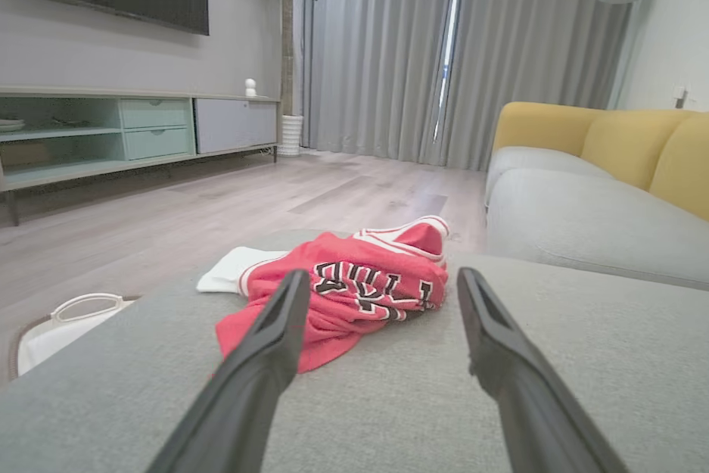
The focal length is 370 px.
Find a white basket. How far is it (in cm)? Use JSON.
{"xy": [50, 334], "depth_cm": 64.6}
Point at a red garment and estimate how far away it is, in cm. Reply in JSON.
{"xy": [379, 277], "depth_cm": 32.5}
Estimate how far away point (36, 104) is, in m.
1.601
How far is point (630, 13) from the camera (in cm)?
302.1
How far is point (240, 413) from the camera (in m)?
0.063
